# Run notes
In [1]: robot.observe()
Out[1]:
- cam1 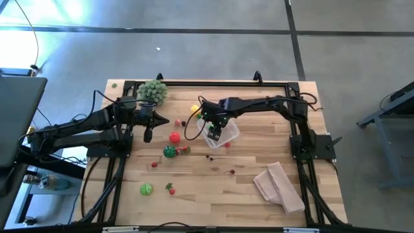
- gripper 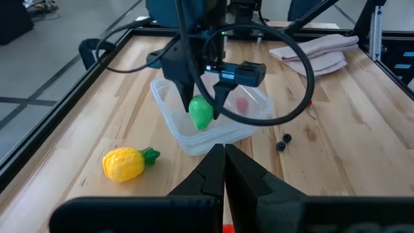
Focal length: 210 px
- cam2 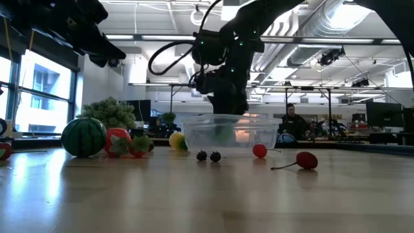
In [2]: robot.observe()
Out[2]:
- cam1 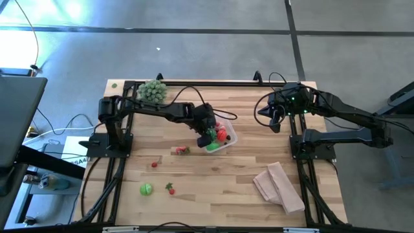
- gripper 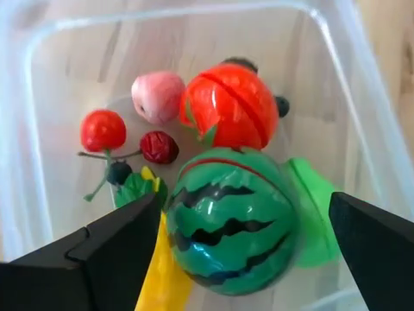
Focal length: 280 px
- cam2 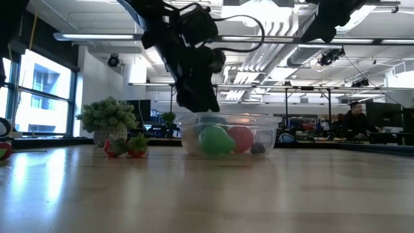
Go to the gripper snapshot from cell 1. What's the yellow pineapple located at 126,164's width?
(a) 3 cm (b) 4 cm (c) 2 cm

(b)

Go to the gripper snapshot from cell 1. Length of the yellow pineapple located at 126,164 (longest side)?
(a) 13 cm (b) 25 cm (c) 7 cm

(c)

